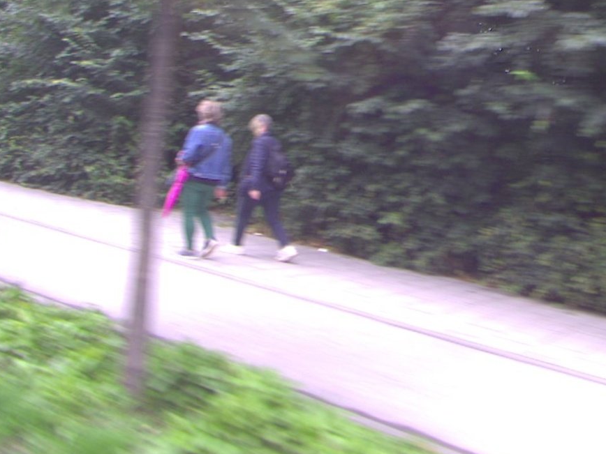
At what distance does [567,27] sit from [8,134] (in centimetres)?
1163

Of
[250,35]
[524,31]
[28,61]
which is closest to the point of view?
[250,35]

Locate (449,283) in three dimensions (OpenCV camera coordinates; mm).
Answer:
(1690, 628, 7784)

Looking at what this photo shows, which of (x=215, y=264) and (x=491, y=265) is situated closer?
(x=215, y=264)

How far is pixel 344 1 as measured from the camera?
8.84 meters

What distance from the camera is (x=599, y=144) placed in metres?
8.03

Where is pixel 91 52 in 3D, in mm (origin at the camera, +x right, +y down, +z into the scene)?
(-3611, -2969, 12828)

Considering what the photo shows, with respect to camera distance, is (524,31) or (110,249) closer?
(524,31)

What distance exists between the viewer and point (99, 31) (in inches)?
499

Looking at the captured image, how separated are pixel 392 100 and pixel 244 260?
8.39 ft

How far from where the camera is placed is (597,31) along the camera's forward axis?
5.61 meters

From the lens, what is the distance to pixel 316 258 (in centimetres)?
852

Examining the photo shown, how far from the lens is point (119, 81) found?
12933 mm

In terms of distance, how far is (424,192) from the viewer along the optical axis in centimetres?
875

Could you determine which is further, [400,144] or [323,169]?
[323,169]

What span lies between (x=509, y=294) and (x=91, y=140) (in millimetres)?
8985

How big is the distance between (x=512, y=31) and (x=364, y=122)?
6.88 ft

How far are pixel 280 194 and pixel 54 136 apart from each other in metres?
7.20

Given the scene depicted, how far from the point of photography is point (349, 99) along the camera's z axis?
29.0 ft

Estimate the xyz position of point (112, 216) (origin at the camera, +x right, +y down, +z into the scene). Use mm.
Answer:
(-2654, -165, 10599)

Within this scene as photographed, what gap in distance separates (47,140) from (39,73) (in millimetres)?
1439

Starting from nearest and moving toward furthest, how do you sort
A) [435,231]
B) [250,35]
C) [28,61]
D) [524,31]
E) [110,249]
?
[250,35] → [524,31] → [110,249] → [435,231] → [28,61]

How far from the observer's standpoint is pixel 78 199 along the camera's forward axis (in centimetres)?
1249
